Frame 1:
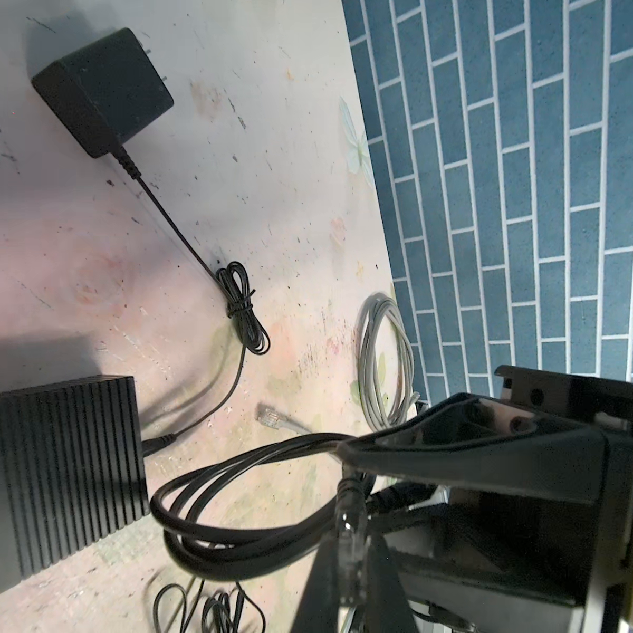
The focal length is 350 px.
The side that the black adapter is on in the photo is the left.
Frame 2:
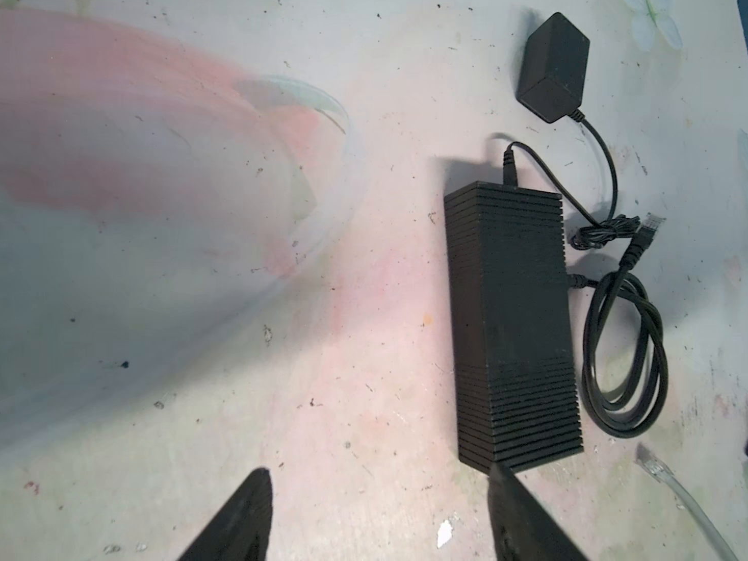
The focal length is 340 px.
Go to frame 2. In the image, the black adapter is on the right.
